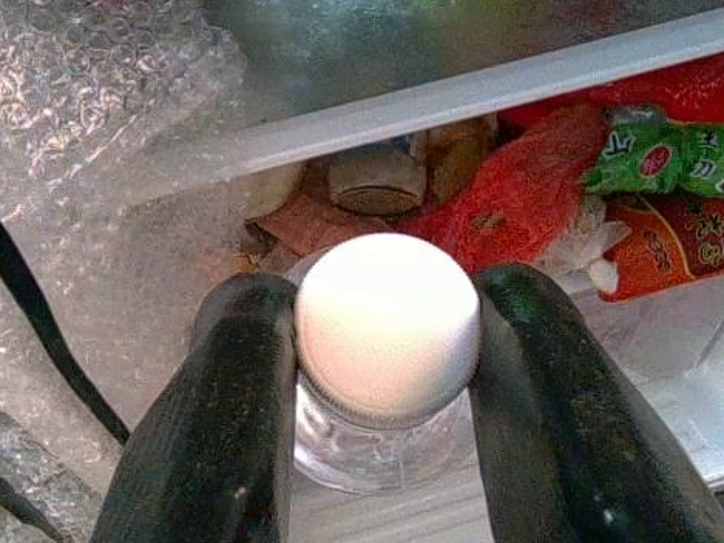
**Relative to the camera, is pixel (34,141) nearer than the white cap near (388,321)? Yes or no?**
No

